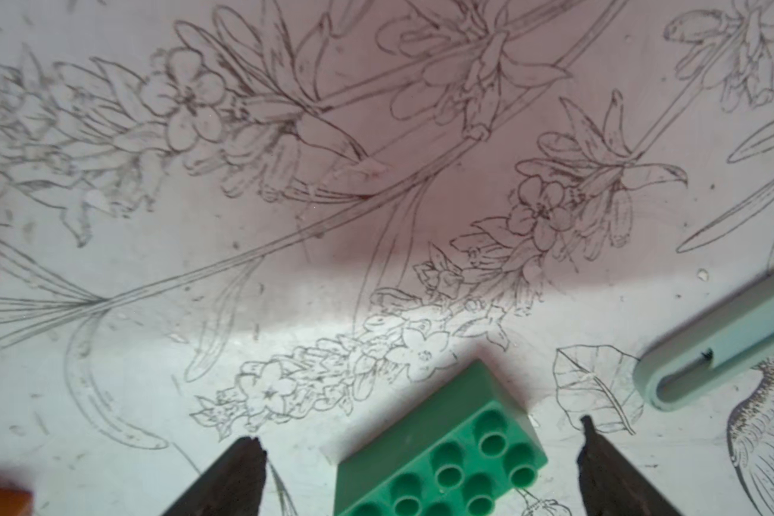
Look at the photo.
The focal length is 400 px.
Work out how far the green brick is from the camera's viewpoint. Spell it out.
One hundred twenty-three millimetres.
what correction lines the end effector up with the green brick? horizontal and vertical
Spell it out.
Right by three millimetres; down by thirty millimetres.
